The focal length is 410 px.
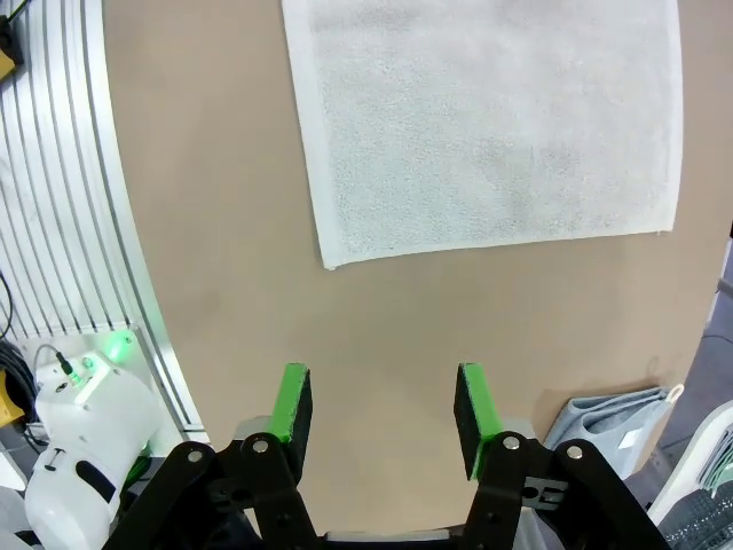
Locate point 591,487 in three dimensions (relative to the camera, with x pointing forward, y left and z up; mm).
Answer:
(81, -54, -49)

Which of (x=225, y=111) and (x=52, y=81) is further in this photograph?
(x=52, y=81)

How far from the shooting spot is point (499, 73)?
26.6cm

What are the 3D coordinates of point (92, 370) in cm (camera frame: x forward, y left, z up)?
(46.8, 37.2, -11.8)

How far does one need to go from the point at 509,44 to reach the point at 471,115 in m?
0.063

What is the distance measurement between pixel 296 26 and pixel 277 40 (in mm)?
16

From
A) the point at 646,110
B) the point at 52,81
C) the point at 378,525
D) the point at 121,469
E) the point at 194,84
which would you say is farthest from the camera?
the point at 378,525

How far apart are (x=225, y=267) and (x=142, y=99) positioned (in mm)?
146

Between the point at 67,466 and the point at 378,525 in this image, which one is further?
the point at 378,525

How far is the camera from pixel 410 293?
0.337 metres

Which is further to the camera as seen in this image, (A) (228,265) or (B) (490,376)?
(B) (490,376)

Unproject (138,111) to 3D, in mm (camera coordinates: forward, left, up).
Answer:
(254, 168, 126)

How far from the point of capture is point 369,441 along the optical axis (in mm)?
409

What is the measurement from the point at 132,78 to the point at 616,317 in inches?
18.91

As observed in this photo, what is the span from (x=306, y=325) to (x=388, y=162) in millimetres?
149

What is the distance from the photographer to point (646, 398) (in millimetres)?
411

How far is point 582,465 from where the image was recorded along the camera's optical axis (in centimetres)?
8.9

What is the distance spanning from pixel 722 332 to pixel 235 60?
2.337 m

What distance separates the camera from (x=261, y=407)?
37.8 centimetres

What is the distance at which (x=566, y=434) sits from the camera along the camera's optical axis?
403mm

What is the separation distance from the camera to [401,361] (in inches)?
14.42

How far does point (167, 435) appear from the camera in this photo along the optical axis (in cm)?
54.9

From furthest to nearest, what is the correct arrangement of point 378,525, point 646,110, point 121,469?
point 378,525 > point 121,469 > point 646,110
